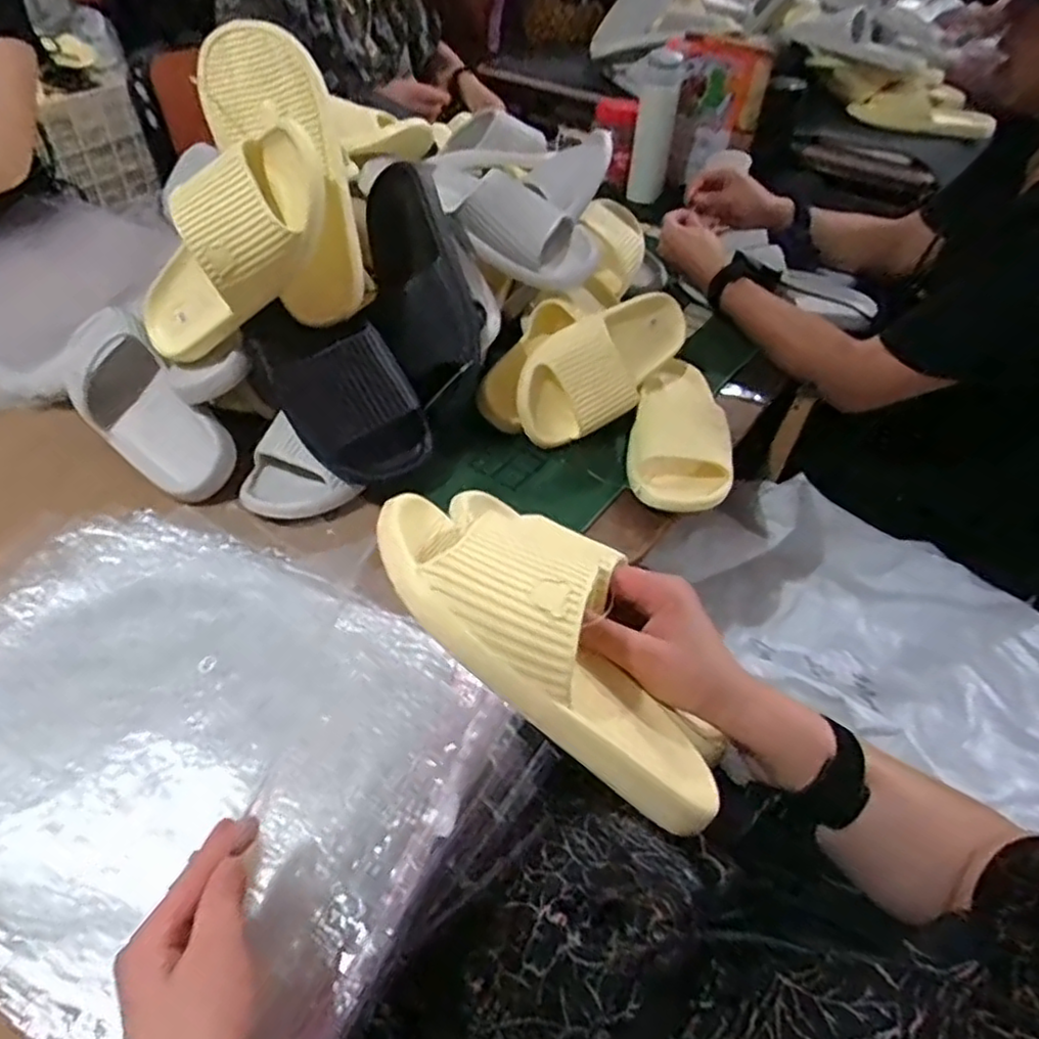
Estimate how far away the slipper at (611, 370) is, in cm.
76.1
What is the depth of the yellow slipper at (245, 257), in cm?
60.4
